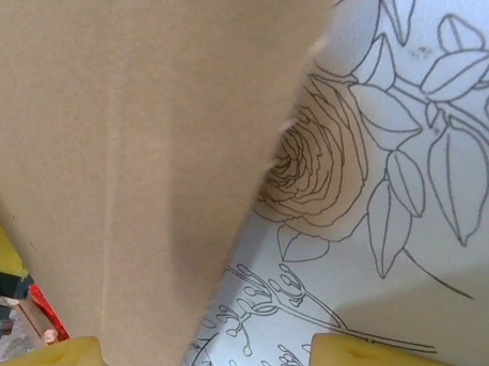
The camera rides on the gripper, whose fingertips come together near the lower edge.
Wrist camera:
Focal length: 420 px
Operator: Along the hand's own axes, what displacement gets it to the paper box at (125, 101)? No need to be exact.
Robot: The fingertips need to go 2 cm left, 5 cm up and 4 cm forward.
